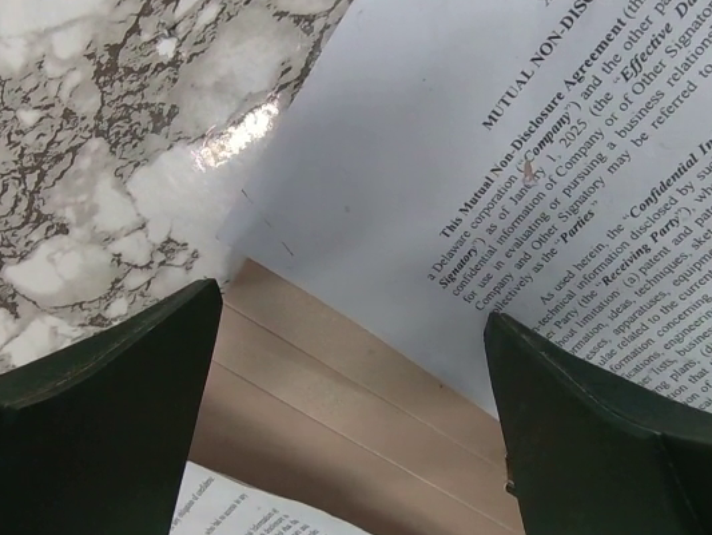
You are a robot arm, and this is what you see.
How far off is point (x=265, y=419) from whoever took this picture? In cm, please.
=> 18.2 cm
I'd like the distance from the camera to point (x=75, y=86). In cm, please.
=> 14.0 cm
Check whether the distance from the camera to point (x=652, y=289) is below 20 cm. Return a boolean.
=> true
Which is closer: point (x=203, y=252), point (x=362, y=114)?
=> point (x=362, y=114)
